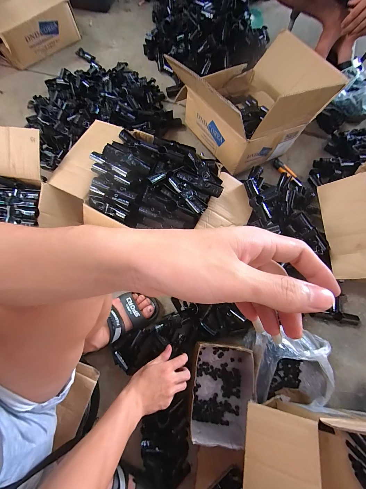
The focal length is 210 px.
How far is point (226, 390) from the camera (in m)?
0.498
